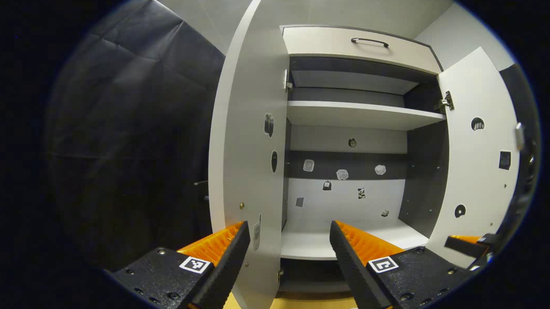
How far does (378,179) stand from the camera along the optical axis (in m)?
0.547

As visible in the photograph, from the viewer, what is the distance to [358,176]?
562mm

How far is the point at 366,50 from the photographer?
1.090 feet

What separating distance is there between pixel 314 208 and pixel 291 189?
124 millimetres

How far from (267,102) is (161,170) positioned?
55.6cm

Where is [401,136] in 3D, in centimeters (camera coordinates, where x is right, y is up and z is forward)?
(50.0, 7.8, 51.9)

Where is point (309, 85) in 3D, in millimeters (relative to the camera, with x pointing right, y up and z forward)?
(129, 302, 586)

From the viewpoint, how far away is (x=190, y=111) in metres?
0.654

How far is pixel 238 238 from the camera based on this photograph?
111 mm

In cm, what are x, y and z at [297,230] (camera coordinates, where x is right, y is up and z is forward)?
(8.0, -32.8, 56.4)

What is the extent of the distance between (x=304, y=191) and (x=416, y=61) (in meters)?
0.658

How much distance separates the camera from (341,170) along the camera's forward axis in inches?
22.61

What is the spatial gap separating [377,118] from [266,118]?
37.8 centimetres

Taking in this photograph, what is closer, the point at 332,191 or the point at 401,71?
the point at 401,71

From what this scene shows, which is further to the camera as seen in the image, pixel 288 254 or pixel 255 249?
pixel 288 254

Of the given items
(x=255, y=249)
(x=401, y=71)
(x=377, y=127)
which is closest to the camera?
(x=255, y=249)

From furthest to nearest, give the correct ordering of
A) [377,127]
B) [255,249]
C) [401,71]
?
[377,127] → [401,71] → [255,249]

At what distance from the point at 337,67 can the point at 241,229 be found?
0.519 meters

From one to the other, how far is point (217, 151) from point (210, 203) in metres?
0.050

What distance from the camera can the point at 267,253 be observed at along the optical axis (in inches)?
10.24

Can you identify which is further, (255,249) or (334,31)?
(334,31)

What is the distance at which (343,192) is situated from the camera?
57.2cm

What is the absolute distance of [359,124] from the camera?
0.514m
